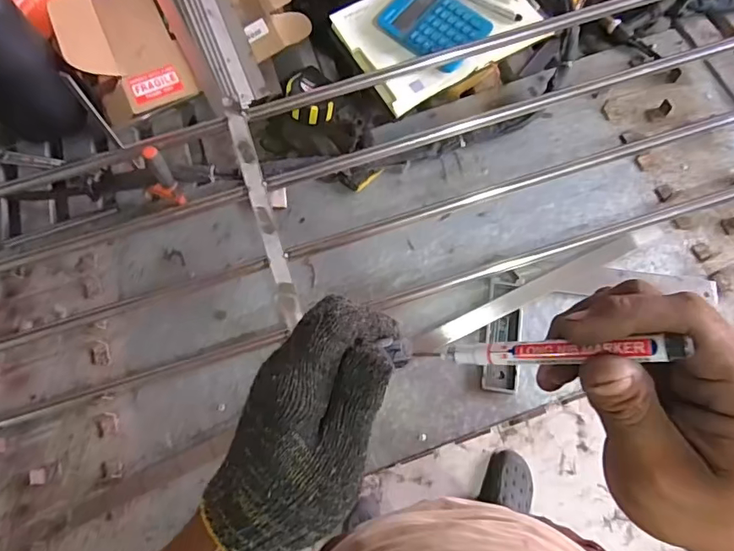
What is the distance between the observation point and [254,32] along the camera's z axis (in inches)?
30.99

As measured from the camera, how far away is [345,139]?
2.457 feet

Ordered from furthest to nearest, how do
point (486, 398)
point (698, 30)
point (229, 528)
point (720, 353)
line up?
1. point (698, 30)
2. point (486, 398)
3. point (229, 528)
4. point (720, 353)

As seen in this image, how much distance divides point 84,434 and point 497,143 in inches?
27.83

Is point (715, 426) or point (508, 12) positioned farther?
point (508, 12)

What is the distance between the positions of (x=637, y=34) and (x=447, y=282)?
0.538 metres

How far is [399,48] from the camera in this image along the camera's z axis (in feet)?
2.332

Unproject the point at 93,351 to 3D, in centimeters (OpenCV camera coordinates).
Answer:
(-37.5, 10.4, 69.5)

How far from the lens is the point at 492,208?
0.712 meters

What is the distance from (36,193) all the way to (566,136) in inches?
32.62

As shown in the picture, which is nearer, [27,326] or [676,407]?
[676,407]

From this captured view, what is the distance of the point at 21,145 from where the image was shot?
2.744 feet

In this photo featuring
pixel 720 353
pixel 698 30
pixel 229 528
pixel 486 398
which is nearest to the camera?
pixel 720 353

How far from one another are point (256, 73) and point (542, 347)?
27.93 inches

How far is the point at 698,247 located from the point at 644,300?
58.2 cm

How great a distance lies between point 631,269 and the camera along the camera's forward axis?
669 mm

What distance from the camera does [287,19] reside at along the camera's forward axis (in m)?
0.791

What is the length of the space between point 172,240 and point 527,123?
0.569 metres

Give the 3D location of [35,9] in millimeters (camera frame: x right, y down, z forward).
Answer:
(-574, -463, 864)

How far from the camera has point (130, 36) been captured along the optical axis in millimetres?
807

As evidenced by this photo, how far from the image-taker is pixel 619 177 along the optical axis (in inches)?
28.06

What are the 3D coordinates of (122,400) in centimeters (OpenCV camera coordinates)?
(-32.4, 16.5, 67.2)

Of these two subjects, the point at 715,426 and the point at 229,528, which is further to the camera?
the point at 229,528
